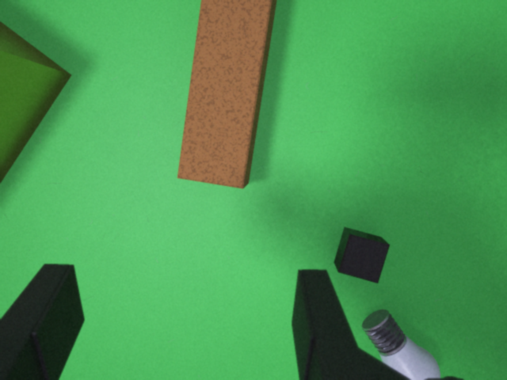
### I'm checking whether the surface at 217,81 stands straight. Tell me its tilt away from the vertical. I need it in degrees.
approximately 90 degrees

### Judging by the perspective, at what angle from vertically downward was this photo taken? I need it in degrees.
approximately 7 degrees

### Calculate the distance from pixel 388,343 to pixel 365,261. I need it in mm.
approximately 44 mm

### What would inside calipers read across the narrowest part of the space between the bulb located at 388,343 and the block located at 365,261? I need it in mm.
approximately 18 mm

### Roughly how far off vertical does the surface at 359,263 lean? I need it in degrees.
approximately 90 degrees

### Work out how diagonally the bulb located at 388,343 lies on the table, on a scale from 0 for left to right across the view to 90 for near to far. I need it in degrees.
approximately 55 degrees

